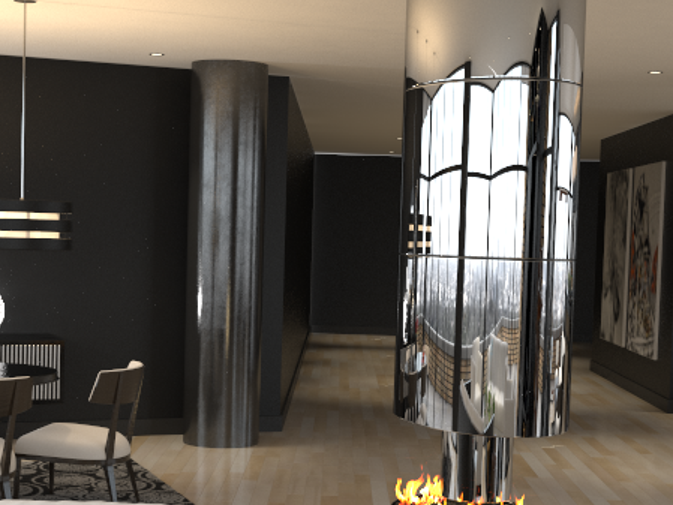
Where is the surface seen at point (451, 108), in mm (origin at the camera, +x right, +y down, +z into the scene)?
(388, -482, 4484)

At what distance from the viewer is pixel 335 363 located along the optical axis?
51.4 ft

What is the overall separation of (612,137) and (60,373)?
8121mm

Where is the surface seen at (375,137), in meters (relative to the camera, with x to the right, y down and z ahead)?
(0.48, -1.42, 16.39)

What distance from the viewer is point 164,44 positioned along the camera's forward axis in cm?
861

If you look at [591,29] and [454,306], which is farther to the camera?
[591,29]

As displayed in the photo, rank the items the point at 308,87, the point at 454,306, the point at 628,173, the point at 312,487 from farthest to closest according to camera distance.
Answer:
the point at 628,173
the point at 308,87
the point at 312,487
the point at 454,306

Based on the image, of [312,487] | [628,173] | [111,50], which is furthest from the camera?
[628,173]

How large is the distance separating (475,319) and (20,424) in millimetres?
5823

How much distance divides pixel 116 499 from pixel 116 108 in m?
3.64

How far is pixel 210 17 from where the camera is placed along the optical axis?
746 centimetres

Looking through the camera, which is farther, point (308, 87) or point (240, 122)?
point (308, 87)

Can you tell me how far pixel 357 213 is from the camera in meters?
20.2

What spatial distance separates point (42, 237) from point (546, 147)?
134 inches

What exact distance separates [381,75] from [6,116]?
109 inches

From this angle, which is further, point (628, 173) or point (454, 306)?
point (628, 173)

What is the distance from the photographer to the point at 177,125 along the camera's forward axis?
9854mm

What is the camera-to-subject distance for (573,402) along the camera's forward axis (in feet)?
41.3

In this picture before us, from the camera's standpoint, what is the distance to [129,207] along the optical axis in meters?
9.74

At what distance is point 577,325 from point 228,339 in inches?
456

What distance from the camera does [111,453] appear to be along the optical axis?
6.96 metres

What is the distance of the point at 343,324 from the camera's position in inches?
796

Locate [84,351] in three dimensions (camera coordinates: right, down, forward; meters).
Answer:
(-1.84, 0.72, 9.63)
